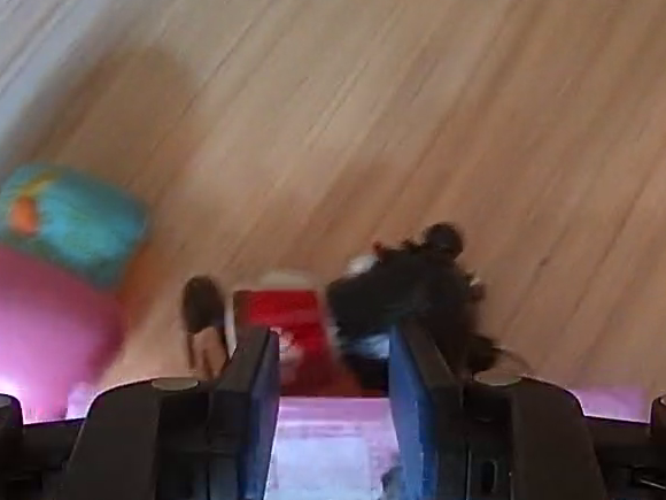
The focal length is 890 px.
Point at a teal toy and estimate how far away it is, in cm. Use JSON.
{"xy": [60, 215], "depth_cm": 21.1}
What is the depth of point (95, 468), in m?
0.086
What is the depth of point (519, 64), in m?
0.225
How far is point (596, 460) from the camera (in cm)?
8.9
